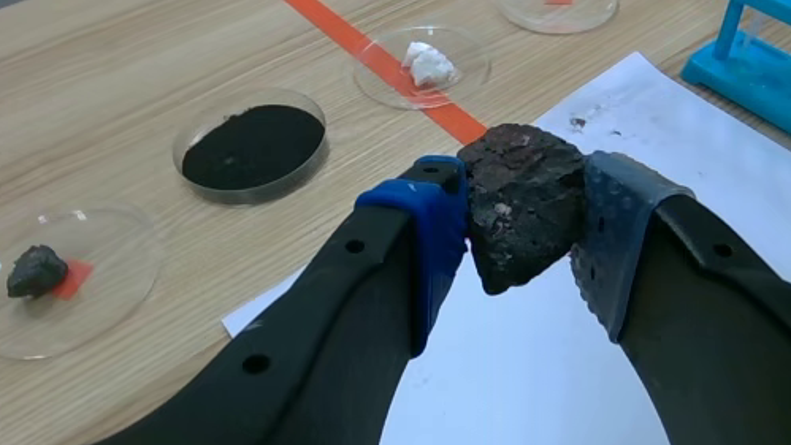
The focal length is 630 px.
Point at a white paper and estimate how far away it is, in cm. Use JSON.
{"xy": [523, 428], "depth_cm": 25.4}
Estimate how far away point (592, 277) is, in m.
0.136
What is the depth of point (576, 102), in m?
0.381
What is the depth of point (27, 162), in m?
0.370
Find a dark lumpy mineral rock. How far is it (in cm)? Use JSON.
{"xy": [527, 173], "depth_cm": 13.2}
